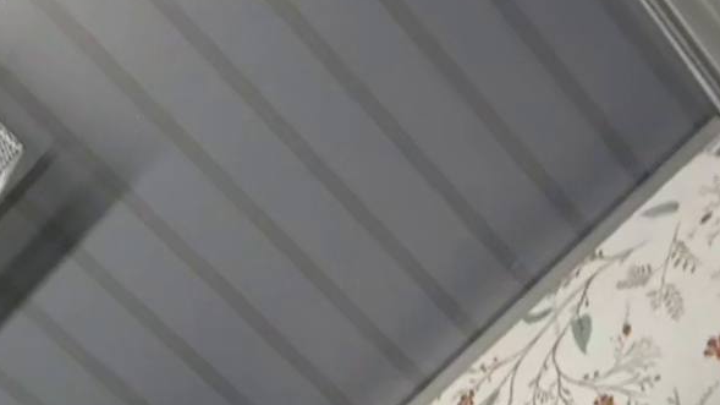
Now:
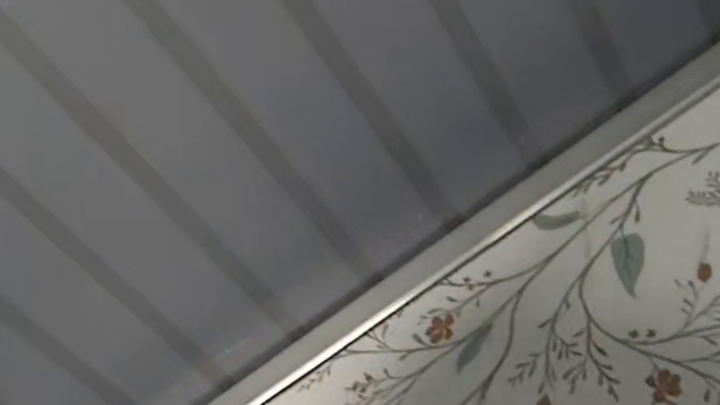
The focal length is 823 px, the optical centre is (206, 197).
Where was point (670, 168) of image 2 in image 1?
[606, 268]
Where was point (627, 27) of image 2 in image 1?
[569, 182]
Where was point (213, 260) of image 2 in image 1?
[300, 374]
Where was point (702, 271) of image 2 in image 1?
[625, 328]
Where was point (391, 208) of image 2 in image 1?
[425, 327]
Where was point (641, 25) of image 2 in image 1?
[579, 180]
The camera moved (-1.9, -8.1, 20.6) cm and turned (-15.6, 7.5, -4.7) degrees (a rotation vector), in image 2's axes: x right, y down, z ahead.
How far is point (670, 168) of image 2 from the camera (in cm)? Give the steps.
Same point in image 1: (606, 268)
Lens distortion: small
Corrected for the turn = (606, 268) rotated by (15.6, -7.5, 4.7) degrees = (485, 71)
Parallax in x = 485 - 670 = -185 px
Pixels from centre = 485 - 206 = 279 px
Depth = (focal length · move right - pixels from centre · move ahead) / parallax = (823 · (-1.9) - 279 · 20.6) / (-185) = (-1563.7 - 5747.4) / (-185) = -7311.1 / (-185) = 39.5 cm
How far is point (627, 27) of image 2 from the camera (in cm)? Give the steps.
Same point in image 1: (569, 182)
Lens distortion: small, but non-square pixels can throw off triangulation
Depth by eye ≈ 43.5 cm
